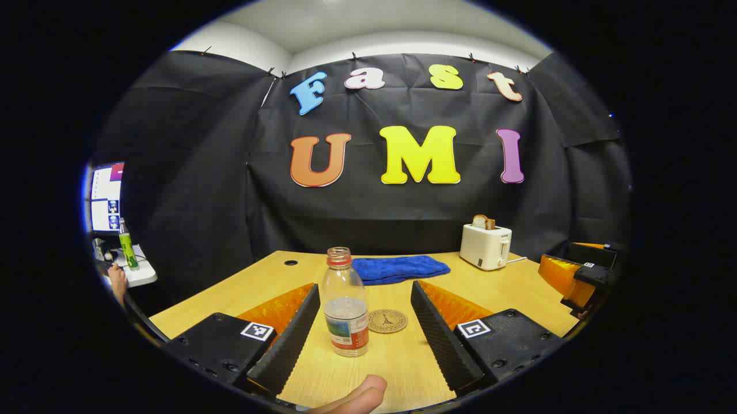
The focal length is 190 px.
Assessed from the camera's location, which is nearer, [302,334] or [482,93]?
[302,334]

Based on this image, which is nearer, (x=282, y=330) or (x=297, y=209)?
(x=282, y=330)

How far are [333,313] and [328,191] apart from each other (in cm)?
62.3

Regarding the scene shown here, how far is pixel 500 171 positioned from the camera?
0.632 m

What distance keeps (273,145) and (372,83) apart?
61.9 cm

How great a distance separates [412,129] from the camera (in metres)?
0.702

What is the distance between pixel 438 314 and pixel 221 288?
543mm

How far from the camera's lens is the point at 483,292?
36.7 cm

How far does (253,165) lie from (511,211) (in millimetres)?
1249

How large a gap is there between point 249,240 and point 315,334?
707mm

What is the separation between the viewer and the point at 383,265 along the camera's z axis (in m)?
0.562

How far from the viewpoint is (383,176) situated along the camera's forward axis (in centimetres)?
72.3

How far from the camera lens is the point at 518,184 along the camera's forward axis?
0.611 m

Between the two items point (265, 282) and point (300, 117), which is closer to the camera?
point (265, 282)

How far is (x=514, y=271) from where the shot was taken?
443mm

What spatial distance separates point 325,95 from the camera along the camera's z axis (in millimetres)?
777

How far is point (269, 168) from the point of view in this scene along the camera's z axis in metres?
0.778

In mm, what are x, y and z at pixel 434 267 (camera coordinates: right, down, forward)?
(216, 204, 539)

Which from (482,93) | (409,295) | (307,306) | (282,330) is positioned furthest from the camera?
(482,93)

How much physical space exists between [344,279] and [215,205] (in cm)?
77.5

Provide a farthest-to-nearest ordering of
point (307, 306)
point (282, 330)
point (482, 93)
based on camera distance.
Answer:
point (482, 93)
point (307, 306)
point (282, 330)

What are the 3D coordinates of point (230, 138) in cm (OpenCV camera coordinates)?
(-66.7, -40.0, 64.5)

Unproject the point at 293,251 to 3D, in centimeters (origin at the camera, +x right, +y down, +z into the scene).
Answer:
(-34.6, 21.7, 80.2)
